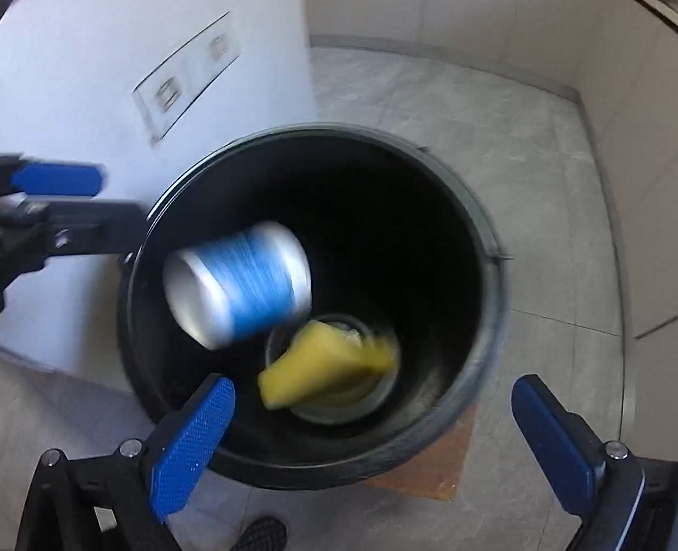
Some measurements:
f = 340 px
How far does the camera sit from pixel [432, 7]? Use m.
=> 1.142 m.
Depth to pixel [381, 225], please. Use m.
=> 0.290 m.
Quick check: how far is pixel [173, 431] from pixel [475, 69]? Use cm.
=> 183.4 cm.
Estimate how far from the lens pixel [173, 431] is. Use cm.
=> 7.7 cm.
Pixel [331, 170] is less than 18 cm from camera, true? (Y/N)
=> N.
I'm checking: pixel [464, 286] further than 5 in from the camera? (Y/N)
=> Y.
